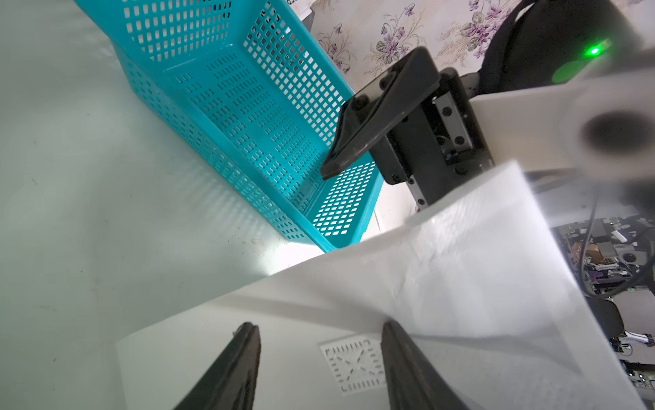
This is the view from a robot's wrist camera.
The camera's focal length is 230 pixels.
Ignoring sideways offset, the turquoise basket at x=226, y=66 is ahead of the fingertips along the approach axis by 36 centimetres.
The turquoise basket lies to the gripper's left.
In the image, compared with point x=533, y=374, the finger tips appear higher.
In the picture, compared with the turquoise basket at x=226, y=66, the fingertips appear lower.
